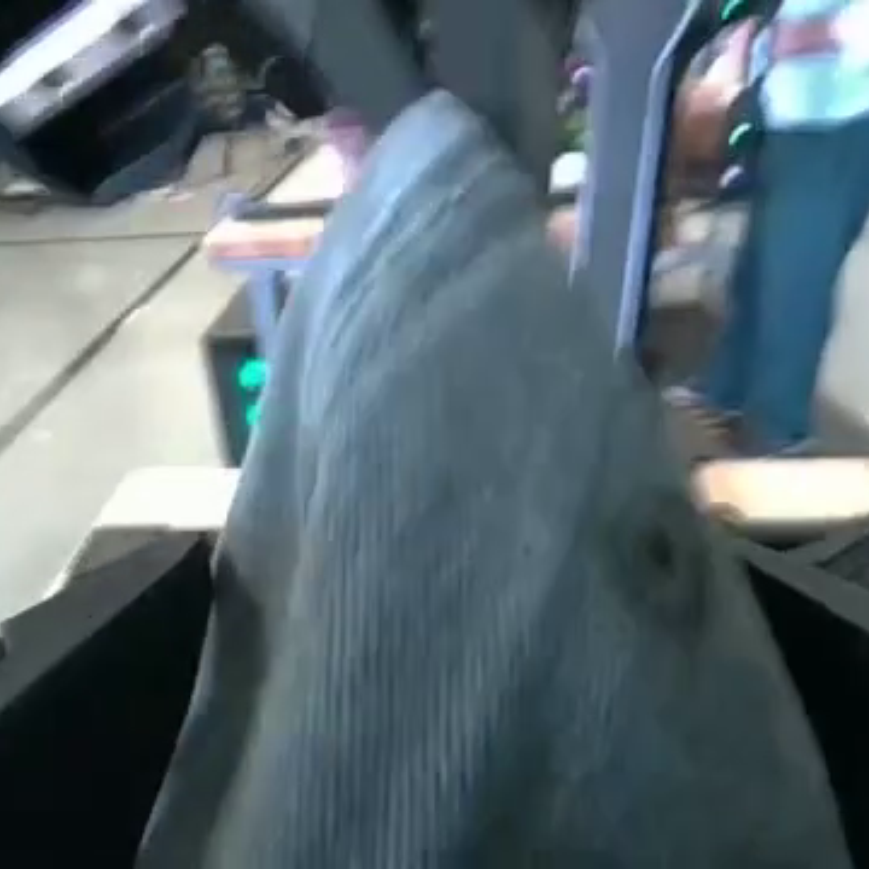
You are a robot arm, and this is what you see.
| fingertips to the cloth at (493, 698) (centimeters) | 4.3 |
